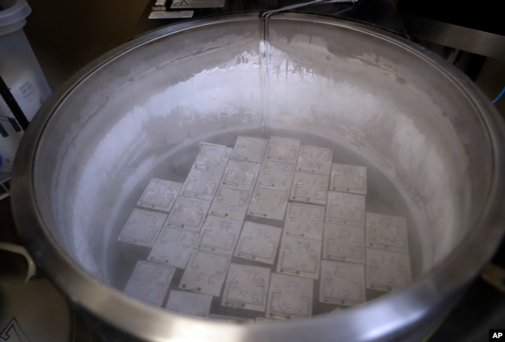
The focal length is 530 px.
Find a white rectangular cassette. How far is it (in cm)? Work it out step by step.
Position in the image: (150, 282)
Edge pixels: (124, 292), (175, 270)
Size in the image = sqrt((175 - 124)^2 + (292 - 270)^2) = 56 px
True size: about 15.0 cm
Depth = focal length * true size / size in the image = 530 * 15.0 / 56 = 142.0 cm
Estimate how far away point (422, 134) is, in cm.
150.9
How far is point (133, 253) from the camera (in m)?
1.531
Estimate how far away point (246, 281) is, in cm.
143.1
